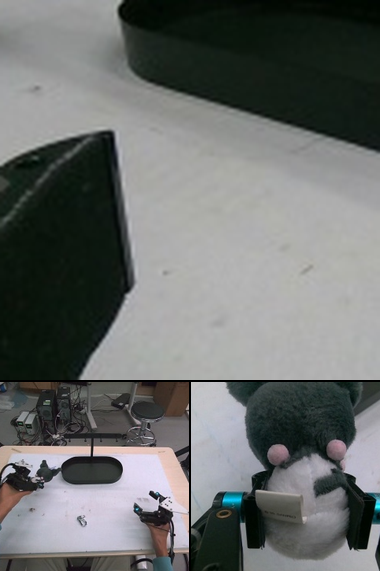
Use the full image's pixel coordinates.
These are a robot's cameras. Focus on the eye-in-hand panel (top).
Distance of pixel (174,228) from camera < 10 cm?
no
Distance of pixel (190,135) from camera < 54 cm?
yes
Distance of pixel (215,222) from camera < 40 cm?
yes
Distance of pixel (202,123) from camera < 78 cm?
yes
